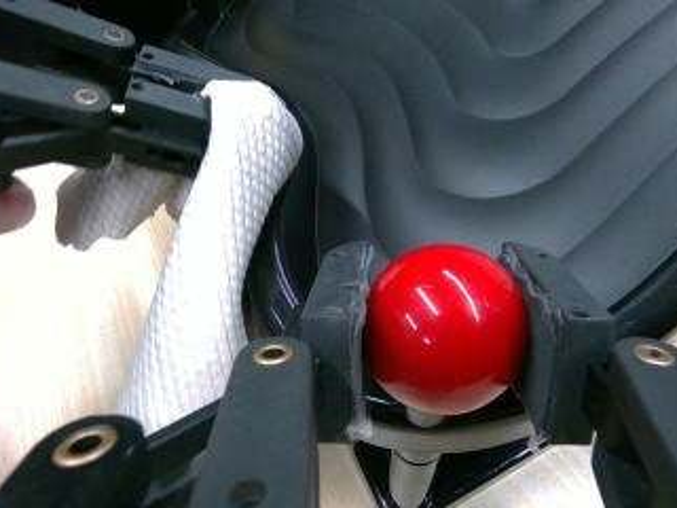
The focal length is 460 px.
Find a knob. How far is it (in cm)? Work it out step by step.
Location: (449, 327)
Endpoints: (447, 244), (447, 413)
Size in the image = 413 - 244 = 169 px
Real size ≈ 2.8 cm
Depth = focal length · real size / size in the image = 460 · 2.8 / 169 = 7.6 cm
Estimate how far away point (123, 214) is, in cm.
13.5
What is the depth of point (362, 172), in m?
0.161
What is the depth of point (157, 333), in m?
0.109
